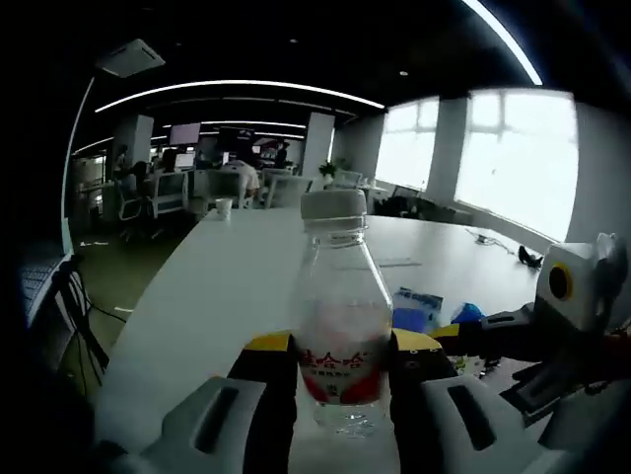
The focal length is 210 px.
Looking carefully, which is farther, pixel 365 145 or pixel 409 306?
pixel 365 145

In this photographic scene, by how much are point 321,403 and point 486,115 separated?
334.2 centimetres

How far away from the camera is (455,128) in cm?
246.0

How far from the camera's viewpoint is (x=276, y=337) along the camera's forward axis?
99 millimetres

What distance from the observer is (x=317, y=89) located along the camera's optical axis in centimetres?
328.6

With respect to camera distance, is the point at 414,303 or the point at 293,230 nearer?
the point at 414,303

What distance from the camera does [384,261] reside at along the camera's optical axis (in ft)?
2.01

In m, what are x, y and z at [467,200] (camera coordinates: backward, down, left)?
(-2.430, -0.589, -1.813)

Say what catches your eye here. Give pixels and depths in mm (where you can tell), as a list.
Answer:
- packet (416, 304): 391 mm
- long white table (207, 286): 357 mm
- clear plastic water bottle (340, 331)
- paper cup (225, 207): 732 mm

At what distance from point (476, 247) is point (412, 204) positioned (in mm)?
2003

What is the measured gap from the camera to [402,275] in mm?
540

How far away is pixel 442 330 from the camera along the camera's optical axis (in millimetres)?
169

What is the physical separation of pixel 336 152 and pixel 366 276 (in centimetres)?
654.0

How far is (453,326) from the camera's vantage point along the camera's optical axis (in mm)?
168

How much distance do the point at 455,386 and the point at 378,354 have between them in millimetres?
46

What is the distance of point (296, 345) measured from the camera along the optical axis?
0.317 ft

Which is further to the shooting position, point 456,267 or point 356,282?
point 456,267

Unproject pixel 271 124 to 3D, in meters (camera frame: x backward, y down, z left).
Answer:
(-4.980, -3.321, 1.803)
